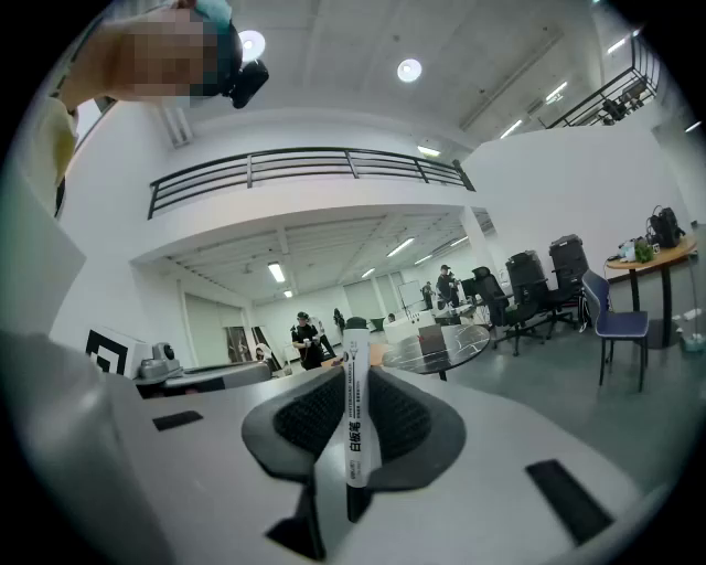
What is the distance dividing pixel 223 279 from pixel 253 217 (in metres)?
2.657

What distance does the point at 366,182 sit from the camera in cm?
215.2

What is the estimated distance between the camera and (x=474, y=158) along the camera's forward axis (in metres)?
2.982

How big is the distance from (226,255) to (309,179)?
1.875 meters

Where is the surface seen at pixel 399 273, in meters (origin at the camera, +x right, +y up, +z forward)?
(1.873, 0.365, 6.837)

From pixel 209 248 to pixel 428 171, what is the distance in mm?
4430

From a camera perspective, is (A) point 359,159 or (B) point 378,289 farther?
(B) point 378,289

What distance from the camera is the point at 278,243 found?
106.77 inches

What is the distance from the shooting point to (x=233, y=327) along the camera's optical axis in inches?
174.89

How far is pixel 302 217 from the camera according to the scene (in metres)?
1.902

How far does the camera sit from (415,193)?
2420 millimetres

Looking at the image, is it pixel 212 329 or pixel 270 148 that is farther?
pixel 212 329

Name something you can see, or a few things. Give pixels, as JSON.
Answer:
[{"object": "marker", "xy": [355, 415]}]

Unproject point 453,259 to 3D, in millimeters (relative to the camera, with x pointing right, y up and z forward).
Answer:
(3806, 847, 5857)

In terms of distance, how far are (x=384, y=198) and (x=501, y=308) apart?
2.127 meters

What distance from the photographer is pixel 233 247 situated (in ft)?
7.558

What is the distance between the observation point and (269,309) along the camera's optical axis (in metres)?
5.952

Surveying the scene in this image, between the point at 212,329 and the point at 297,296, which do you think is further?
the point at 297,296
